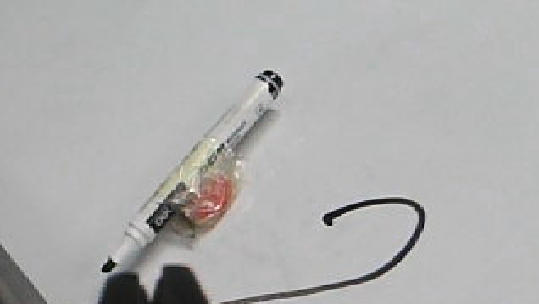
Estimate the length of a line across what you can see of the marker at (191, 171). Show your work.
Real span: about 14.3 cm
Opposite edges: (105, 271), (277, 74)
Span in the image = sqrt((277 - 105)^2 + (271 - 74)^2) = 262 px
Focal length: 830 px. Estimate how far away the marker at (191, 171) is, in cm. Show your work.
Depth = focal length * real span / span in the image = 830 * 14.3 / 262 = 45.3 cm
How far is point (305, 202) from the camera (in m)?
0.404
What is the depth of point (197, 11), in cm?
56.4
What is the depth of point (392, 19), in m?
0.467
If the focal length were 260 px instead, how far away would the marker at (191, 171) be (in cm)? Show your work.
Depth = focal length * real span / span in the image = 260 * 14.3 / 262 = 14.2 cm
